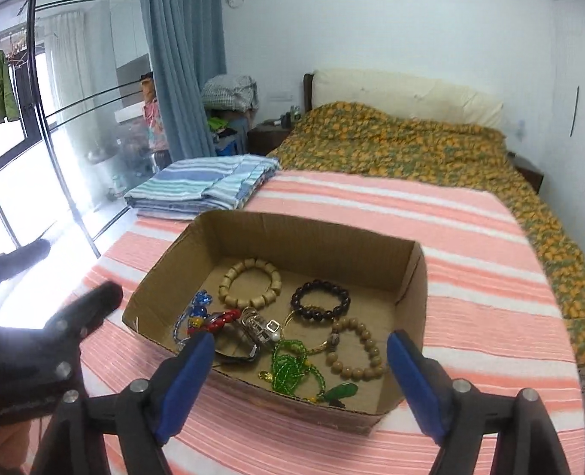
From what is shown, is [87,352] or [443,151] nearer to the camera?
[87,352]

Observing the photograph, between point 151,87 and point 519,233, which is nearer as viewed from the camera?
point 519,233

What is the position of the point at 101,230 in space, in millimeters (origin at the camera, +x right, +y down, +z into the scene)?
(-1342, -80, 1501)

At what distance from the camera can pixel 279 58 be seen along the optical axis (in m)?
2.005

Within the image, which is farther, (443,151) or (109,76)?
(109,76)

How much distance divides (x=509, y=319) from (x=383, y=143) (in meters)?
1.669

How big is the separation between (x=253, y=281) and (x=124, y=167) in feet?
8.811

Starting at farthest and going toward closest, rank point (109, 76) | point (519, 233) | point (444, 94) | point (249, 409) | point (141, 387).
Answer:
point (109, 76), point (444, 94), point (519, 233), point (249, 409), point (141, 387)

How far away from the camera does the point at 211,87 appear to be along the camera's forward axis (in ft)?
6.468

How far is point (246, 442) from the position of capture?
0.196 m

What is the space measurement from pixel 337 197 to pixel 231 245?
0.862ft

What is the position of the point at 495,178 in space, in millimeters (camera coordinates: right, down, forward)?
(1292, -409, 1289)

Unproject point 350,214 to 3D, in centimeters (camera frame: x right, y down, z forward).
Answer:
(11.0, -4.5, 49.3)

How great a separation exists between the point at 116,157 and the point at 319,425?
3.006 meters

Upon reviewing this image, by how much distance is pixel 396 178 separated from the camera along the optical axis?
4.199 ft

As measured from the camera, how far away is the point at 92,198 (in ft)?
7.843

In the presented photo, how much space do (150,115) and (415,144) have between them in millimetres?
1861

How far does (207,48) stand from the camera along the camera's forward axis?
186.8 cm

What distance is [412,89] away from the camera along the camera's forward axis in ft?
5.609

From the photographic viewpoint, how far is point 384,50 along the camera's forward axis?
1.692 meters

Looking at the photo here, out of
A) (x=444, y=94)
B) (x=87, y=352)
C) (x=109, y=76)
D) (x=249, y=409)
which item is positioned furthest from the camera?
(x=109, y=76)

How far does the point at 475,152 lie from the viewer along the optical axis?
4.953 ft

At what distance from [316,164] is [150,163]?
124.6cm
